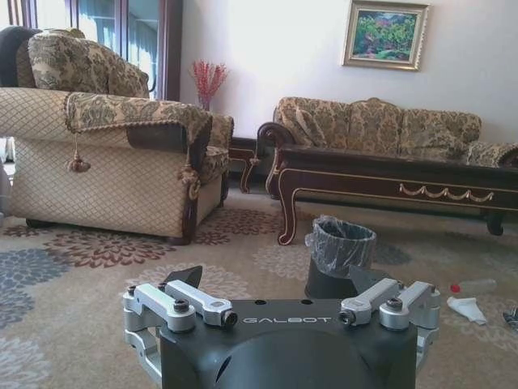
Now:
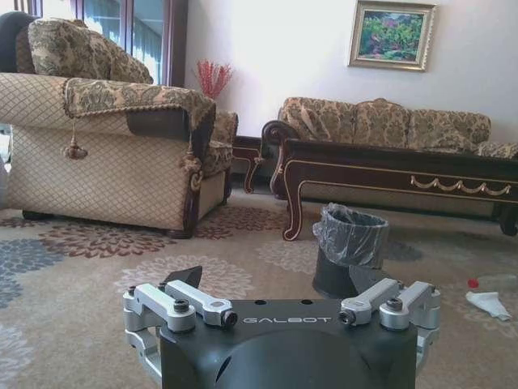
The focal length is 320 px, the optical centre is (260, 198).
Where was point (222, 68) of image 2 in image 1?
[217, 67]
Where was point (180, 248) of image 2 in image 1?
[179, 255]
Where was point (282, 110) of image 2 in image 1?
[277, 110]
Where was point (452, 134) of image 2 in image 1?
[443, 134]
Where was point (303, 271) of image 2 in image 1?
[296, 278]
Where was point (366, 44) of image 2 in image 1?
[360, 43]
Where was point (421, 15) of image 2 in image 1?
[414, 15]
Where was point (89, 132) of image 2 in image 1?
[90, 144]
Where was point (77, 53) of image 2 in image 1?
[76, 67]
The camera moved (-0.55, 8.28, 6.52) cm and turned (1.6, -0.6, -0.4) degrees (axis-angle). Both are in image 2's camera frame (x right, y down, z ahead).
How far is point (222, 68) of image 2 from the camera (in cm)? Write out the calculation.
Match in image 1: (217, 67)
Lens distortion: small
Without the rotation = (217, 67) rotated by (-1.6, 0.6, 0.4) degrees = (222, 77)
Shift in y = 77 - 68 = 9 px, too small to triangulate
Depth by eye: about 352.0 cm
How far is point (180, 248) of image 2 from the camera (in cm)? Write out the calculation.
Match in image 1: (179, 255)
Lens distortion: small
Without the rotation = (179, 255) rotated by (-1.6, 0.6, 0.4) degrees = (182, 264)
Shift in y = 264 - 248 = 16 px
Pixels from centre = 264 - 198 = 66 px
Depth = (focal length * move down - pixels from centre * move ahead) / shift = (320 * 8.28 - 66 * 6.52) / 16 = (2649.6 - 430.32) / 16 = 2219.28 / 16 = 138.7 cm
